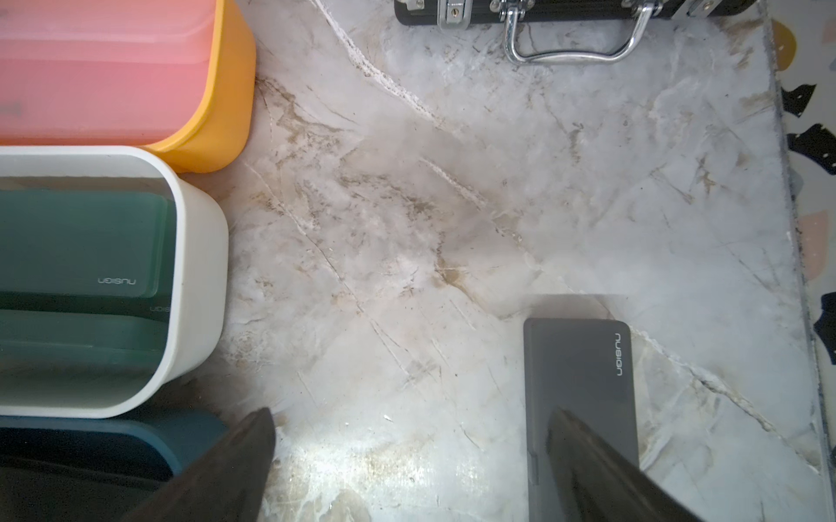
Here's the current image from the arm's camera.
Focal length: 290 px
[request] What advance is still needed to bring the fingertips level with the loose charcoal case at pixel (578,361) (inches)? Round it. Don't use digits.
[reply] Four inches
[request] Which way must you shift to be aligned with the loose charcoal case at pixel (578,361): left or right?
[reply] Right
